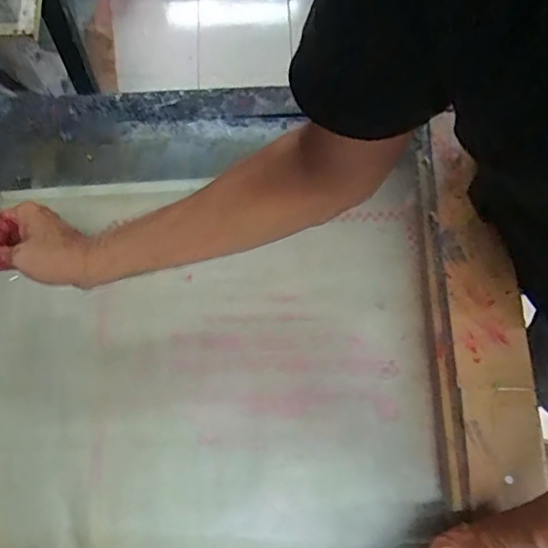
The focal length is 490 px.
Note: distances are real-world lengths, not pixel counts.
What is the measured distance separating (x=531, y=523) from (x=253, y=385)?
0.277m

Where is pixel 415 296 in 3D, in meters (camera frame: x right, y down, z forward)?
(0.160, 0.030, 0.579)

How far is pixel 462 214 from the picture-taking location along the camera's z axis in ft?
1.925

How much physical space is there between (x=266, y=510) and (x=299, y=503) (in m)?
0.036

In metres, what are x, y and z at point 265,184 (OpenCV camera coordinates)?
(-0.009, -0.076, 0.453)

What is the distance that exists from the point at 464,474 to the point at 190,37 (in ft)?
5.455

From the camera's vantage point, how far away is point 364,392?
528mm

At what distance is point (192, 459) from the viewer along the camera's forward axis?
19.47 inches

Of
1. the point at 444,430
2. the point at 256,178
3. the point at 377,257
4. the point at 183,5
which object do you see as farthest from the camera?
the point at 183,5

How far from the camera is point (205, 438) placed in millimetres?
503

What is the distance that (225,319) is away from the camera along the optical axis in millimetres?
535

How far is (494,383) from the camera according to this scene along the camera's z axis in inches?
20.38

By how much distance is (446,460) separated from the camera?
49.7cm

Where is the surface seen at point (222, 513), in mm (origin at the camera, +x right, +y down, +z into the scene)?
(-53, 252, 479)

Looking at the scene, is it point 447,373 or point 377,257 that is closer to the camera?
point 447,373

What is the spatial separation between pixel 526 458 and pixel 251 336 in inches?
11.87

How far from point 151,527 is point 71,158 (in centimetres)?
43.5

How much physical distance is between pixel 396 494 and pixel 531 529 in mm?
135

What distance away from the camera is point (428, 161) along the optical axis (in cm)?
61.2

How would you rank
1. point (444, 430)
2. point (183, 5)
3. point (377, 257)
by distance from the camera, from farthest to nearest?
point (183, 5) → point (377, 257) → point (444, 430)

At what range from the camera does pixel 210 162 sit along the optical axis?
615mm

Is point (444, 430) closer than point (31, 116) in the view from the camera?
Yes

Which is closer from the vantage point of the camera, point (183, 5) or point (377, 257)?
point (377, 257)
